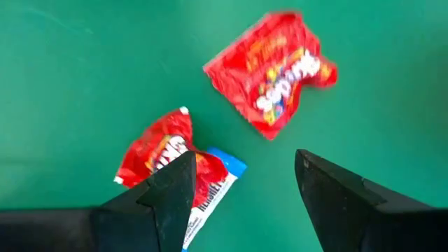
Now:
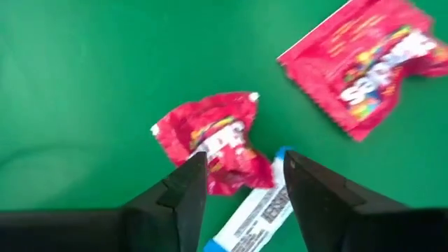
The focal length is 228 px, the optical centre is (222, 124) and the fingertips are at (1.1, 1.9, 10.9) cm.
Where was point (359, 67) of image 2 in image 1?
[268, 81]
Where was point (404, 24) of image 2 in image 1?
[300, 46]
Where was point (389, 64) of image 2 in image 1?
[289, 80]
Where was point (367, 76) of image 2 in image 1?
[274, 89]
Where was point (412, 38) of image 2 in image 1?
[306, 60]
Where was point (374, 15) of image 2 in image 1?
[279, 36]
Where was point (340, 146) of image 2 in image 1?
[257, 144]
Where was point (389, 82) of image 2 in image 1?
[290, 94]
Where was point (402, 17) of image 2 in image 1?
[299, 40]
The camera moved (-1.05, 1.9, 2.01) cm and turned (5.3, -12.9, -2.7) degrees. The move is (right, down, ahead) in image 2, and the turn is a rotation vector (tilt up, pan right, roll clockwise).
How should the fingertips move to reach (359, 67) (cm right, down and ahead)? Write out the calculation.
In image 1: (268, 81)
Lens distortion: small
Without the rotation = (268, 81) rotated by (-5.3, 12.9, 2.7) degrees = (326, 104)
Parallax in y = 104 - 67 = 37 px
Pixels from centre = 104 - 124 = -20 px
Depth = (focal length * move down - pixels from centre * move ahead) / parallax = (228 * 1.9 - (-20) * 2.01) / 37 = (433.2 - (-40.2)) / 37 = 473.4 / 37 = 12.8 cm
Right of the camera = (x - centre x) * depth / focal length = (359 - 222) * 12.8 / 228 = 7.7 cm
Down from the camera = (y - centre y) * depth / focal length = (67 - 124) * 12.8 / 228 = -3.2 cm
Offset = (right, down, depth) - fingertips = (7.7, -3.2, 12.8) - (1.1, 1.9, 10.9) = (6.6, -5.1, 1.9) cm
Between the fingers? no
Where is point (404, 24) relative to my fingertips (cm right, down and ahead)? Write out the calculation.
In image 1: (300, 46)
Lens distortion: small
Without the rotation = (300, 46) rotated by (-5.3, 12.9, 2.7) degrees = (364, 67)
Parallax in y = 67 - 24 = 43 px
Pixels from centre = 67 - 124 = -57 px
Depth = (focal length * move down - pixels from centre * move ahead) / parallax = (228 * 1.9 - (-57) * 2.01) / 43 = (433.2 - (-114.57)) / 43 = 547.77 / 43 = 12.7 cm
Right of the camera ≈ 10.3 cm
Down from the camera ≈ -5.7 cm
Offset = (right, down, depth) - fingertips = (10.3, -5.7, 12.7) - (1.1, 1.9, 10.9) = (9.2, -7.6, 1.8) cm
Between the fingers? no
